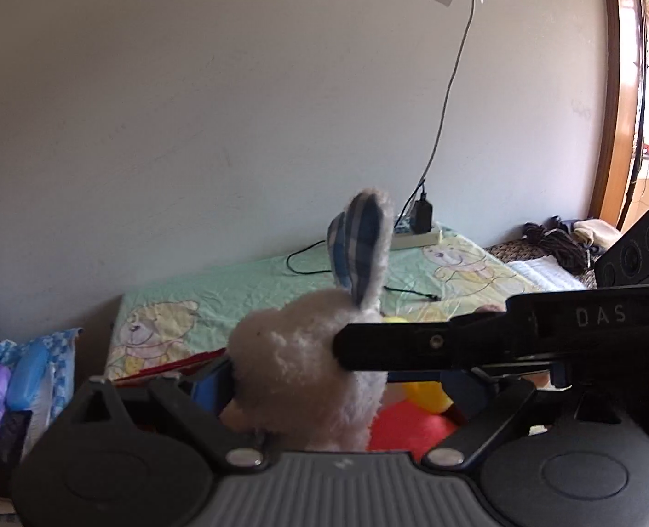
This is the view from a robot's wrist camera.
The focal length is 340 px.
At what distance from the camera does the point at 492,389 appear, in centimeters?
9.5 cm.
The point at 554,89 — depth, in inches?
31.8 in.
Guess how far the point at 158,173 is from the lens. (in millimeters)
558 mm.
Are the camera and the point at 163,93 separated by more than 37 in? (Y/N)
N.
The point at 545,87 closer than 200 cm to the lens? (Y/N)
Y.
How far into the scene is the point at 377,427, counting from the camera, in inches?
8.7 in.
